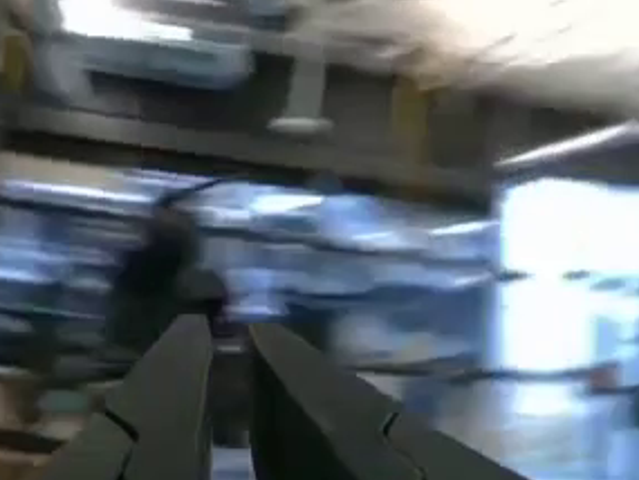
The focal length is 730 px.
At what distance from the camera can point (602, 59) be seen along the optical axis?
4401mm

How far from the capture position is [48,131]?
4.482m

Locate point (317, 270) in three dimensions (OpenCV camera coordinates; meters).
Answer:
(-0.035, 0.189, 4.759)

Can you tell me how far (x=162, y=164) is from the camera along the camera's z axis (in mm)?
4668

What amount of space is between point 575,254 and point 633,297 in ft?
1.308

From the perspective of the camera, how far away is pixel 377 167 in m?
4.870

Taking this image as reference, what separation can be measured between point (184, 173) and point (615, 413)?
294.5 cm

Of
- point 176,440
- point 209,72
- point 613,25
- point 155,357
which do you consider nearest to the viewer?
point 176,440

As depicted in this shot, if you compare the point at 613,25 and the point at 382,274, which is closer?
the point at 613,25

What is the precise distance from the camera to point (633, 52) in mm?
4274

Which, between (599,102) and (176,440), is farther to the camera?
(599,102)

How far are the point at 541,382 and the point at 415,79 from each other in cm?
204.6

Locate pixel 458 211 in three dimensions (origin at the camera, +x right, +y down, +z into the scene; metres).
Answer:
(0.850, -0.183, 4.906)

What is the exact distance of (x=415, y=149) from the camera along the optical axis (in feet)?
16.127

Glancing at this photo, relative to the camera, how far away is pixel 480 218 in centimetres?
491.7

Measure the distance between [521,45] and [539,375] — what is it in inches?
77.72

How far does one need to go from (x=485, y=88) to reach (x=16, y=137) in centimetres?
305.1

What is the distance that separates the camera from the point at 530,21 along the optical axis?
13.471 feet

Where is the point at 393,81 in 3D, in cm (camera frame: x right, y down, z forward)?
(46.1, -104.1, 496.0)

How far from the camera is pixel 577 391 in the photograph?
480.6 cm

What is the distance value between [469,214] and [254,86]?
1601 mm

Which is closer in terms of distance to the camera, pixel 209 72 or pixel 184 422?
pixel 184 422

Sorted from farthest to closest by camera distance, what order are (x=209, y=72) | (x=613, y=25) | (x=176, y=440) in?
(x=209, y=72), (x=613, y=25), (x=176, y=440)
